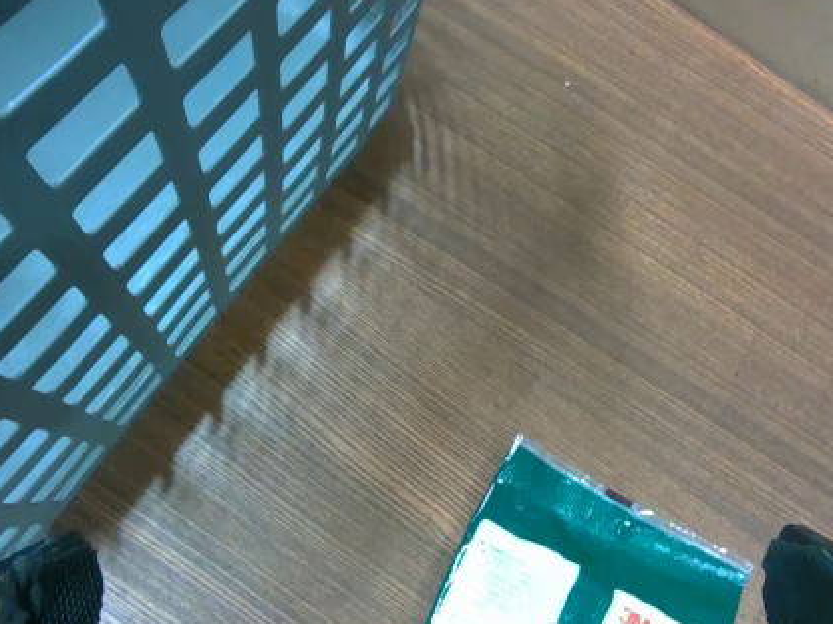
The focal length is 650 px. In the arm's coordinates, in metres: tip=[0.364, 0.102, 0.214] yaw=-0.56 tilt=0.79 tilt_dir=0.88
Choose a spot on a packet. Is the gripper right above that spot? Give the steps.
Packet: at (587, 603)
Going straight down, the gripper lands at: (372, 560)
Gap right in the image ≈ 0.102 m
Gap up in the image ≈ -0.019 m
Image right, in the arm's axes = (cos(yaw), sin(yaw)) = (cos(-0.56), sin(-0.56)) = (0.847, -0.531)
Image up, in the arm's axes = (-sin(yaw), cos(yaw)) = (0.531, 0.847)
Move = gap right × image right + gap up × image up = 0.102 × (0.847, -0.531) + (-0.019) × (0.531, 0.847) = (0.076, -0.070) m
Target = tip + move = (0.364, 0.102) + (0.076, -0.070) = (0.440, 0.032) m
Length of the move = √(0.076² + (-0.070)²) = 0.103 m
Lined up (within 0.02 m)? 0.103 ≥ 0.02, so no
